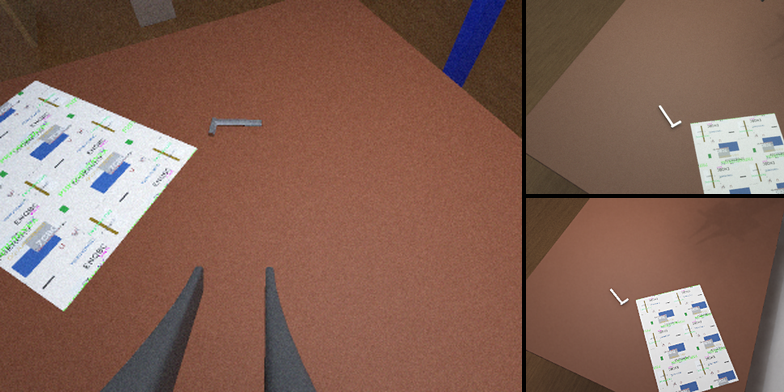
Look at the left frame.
In gripper coordinates, how is the hex key located at (232, 123) offset from the fingertips?
=> The end effector reaches the hex key located at (232, 123) with its fingertips after moving 0.032 meters to the left, 0.027 meters up and 0.326 meters forward.
Compute the distance along the gripper's forward axis from the finger tips to the sheet of paper located at (47, 187).
=> The forward distance from the fingertips along the approach axis to the sheet of paper located at (47, 187) is 0.279 meters.
With respect to the gripper, is the sheet of paper located at (47, 187) located on the left or on the right?
=> The lateral correction needed for the sheet of paper located at (47, 187) is to the left.
